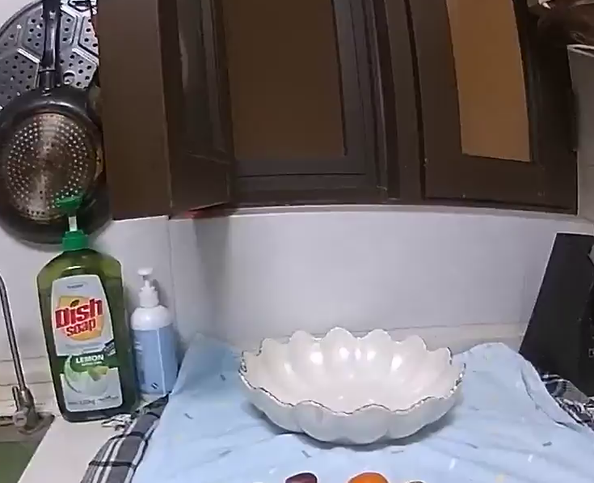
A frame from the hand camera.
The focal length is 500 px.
What's the range from the camera to pixel (20,222)? 24.7 in
Is the camera closer to pixel (340,482) than to pixel (255,110)? yes
Which one is closer up, pixel (334,230) or pixel (396,432)? pixel (396,432)
Need depth of pixel (47,408) from the camera. 24.8 in
How much distance separates the camera from pixel (56,293)? 21.9 in
Estimate how far pixel (56,293) lies from pixel (255,110) in the physical scene. 18.6 in
